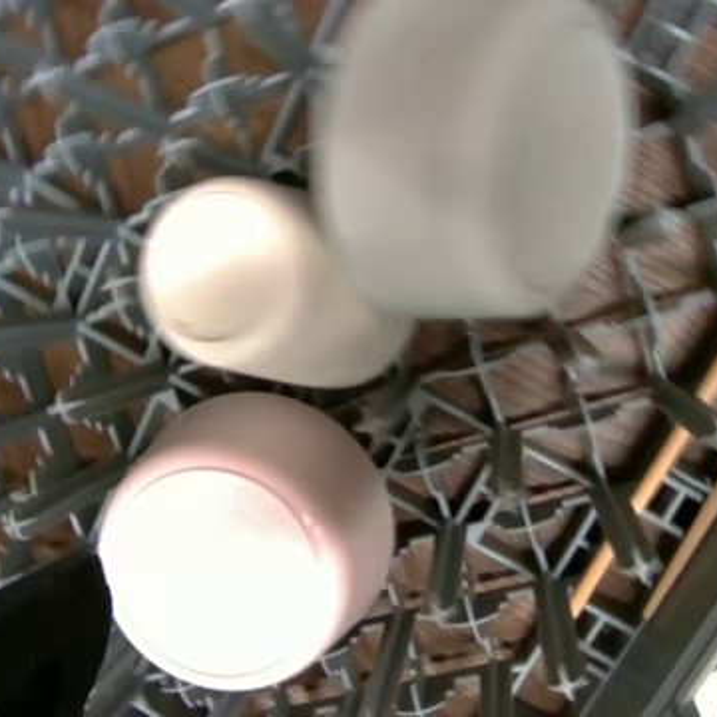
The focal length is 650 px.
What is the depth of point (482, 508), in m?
0.306
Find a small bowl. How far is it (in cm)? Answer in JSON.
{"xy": [245, 514], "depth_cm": 22.8}
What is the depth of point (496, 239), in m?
0.179
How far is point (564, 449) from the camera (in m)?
0.299
